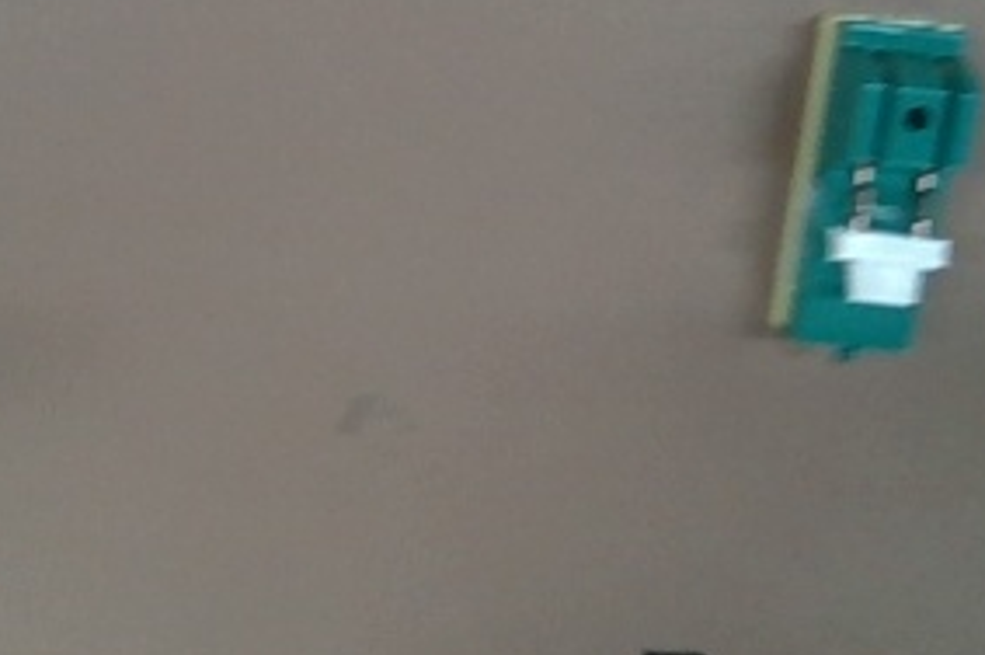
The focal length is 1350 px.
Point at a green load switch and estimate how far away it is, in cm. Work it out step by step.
Location: (889, 123)
Edge pixels: (848, 355), (907, 22)
Span in the image = √((907 − 848)² + (355 − 22)²) = 338 px
True span ≈ 12.3 cm
Depth = focal length × true span ÷ span in the image = 1350 × 12.3 ÷ 338 = 49.1 cm
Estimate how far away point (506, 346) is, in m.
0.534
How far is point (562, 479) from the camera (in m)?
0.547
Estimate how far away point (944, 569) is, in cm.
55.3
